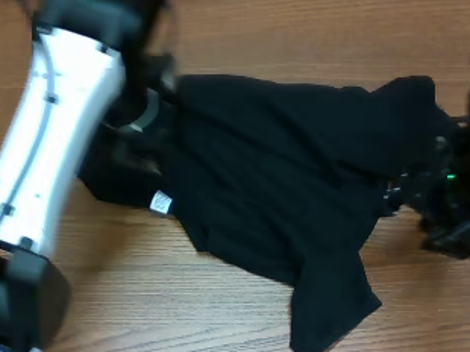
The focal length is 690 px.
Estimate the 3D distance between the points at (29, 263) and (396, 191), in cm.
46.8
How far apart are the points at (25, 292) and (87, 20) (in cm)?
22.2
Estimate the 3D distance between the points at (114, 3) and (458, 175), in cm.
40.8
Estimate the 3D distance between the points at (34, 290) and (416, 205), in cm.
46.2
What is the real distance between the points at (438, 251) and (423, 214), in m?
0.084
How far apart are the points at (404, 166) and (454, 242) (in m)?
0.103
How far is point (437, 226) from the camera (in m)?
0.774
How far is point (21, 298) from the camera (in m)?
0.515
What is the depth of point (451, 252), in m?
0.802
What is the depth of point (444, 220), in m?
0.765
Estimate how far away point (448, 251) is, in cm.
80.9
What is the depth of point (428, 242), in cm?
86.4
